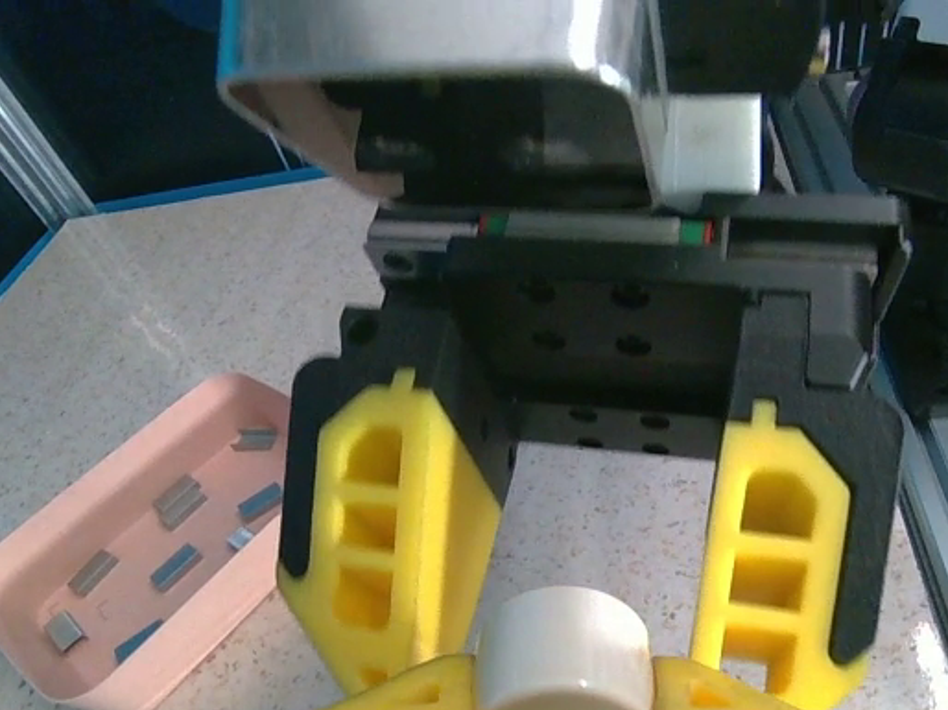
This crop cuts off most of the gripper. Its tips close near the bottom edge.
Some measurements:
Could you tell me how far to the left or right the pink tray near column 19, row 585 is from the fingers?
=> left: 29.4 centimetres
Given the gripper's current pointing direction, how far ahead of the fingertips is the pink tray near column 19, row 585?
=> 23.3 centimetres
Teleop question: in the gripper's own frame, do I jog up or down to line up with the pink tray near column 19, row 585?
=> down
